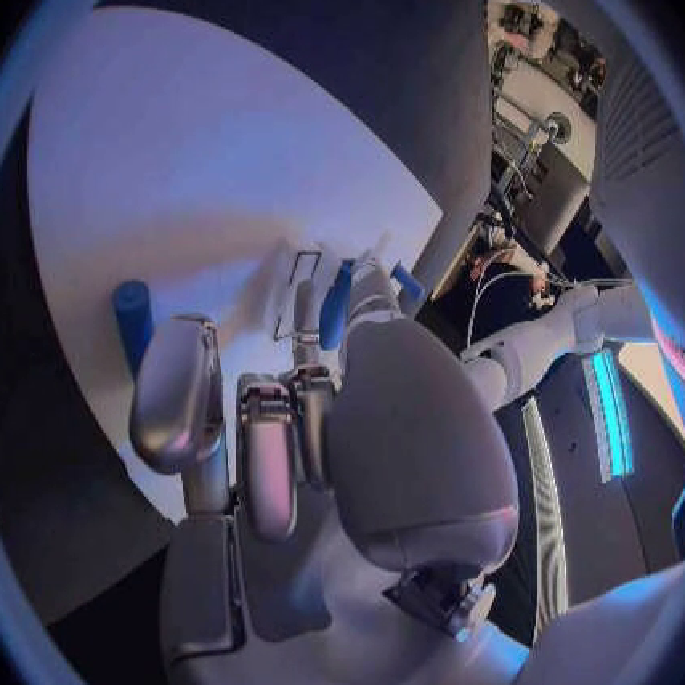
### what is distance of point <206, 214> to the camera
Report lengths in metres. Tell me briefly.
From the lens, point <206, 214> is about 0.071m away.

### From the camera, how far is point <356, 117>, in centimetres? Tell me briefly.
The camera sees point <356, 117> at a depth of 9.3cm.

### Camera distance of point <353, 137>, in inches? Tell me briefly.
Point <353, 137> appears at a camera distance of 3.9in.

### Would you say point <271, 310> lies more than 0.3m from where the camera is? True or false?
False.

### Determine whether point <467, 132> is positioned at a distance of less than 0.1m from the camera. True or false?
False.

